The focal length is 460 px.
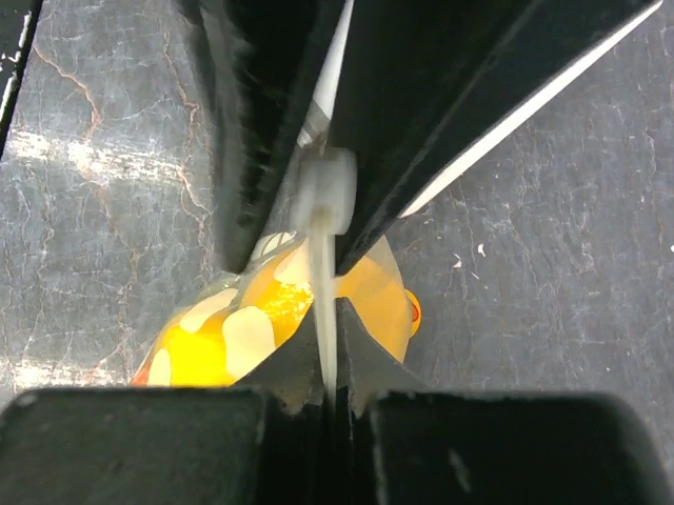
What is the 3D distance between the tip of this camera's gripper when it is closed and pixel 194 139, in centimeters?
22.4

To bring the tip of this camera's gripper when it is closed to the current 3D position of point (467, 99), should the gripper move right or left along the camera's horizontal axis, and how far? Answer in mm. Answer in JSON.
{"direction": "right", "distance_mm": 19}

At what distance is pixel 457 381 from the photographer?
0.352 m

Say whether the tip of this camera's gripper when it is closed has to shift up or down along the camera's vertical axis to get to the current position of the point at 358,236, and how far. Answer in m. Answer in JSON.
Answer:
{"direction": "up", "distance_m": 0.021}

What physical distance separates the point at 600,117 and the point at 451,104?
0.436m

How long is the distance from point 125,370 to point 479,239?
28.0 cm

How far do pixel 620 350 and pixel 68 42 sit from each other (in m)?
0.496

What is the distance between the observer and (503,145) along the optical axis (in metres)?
0.388

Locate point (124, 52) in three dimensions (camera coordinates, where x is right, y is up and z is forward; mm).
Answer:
(-150, 142, 320)

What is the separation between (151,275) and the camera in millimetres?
306

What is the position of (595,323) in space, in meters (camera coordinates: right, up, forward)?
(0.223, -0.061, 0.389)

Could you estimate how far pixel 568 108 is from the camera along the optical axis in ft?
1.343

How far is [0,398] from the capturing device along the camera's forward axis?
276 mm

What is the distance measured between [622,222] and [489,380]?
0.196 meters

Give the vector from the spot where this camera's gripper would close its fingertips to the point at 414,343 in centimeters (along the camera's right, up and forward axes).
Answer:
(6.1, -5.2, 19.7)

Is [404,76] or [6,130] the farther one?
[6,130]

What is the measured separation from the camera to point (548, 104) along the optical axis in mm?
405

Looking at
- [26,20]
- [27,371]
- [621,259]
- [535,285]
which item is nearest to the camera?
[27,371]

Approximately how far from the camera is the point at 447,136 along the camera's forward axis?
0.067 metres

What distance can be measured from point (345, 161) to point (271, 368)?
0.043 meters

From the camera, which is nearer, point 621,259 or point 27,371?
point 27,371

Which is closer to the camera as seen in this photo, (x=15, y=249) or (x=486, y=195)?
(x=15, y=249)

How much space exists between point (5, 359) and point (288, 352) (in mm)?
272

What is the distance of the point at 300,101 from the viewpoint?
59 mm

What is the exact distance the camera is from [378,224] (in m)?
0.088

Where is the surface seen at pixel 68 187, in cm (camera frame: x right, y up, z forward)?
(-17.8, 4.3, 30.0)

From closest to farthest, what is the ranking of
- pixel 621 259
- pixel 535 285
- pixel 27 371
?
pixel 27 371 → pixel 535 285 → pixel 621 259
